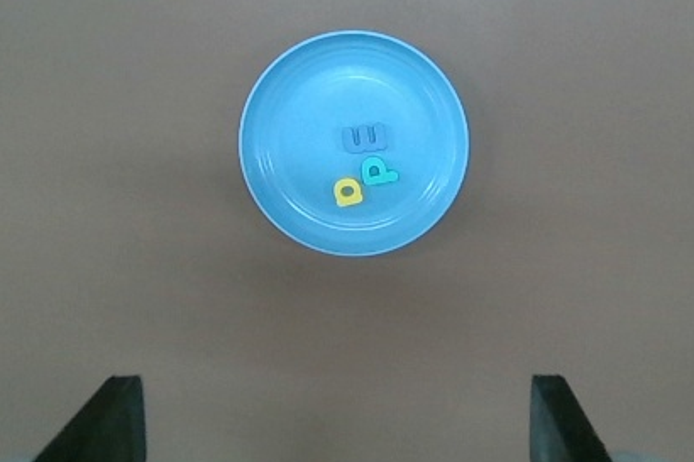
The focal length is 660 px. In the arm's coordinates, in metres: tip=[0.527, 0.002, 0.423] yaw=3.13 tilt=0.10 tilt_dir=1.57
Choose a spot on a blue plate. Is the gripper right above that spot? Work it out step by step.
Blue plate: pixel (354, 134)
Where the gripper would land: (368, 120)
Error right in the image ≈ -0.014 m
Error up in the image ≈ -0.013 m
Image right, in the arm's axes = (cos(yaw), sin(yaw)) = (cos(3.13), sin(3.13)) = (-1.000, 0.012)
Image up, in the arm's axes = (-sin(yaw), cos(yaw)) = (-0.012, -1.000)
Move = error right × image right + error up × image up = -0.014 × (-1.000, 0.012) + (-0.013) × (-0.012, -1.000) = (0.014, 0.013) m
Goal = tip + move = (0.527, 0.002) + (0.014, 0.013) = (0.541, 0.015) m
Distance to move = √(0.014² + 0.013²) = 0.019 m
Lined up (within 0.02 m)? 0.019 < 0.02, so yes
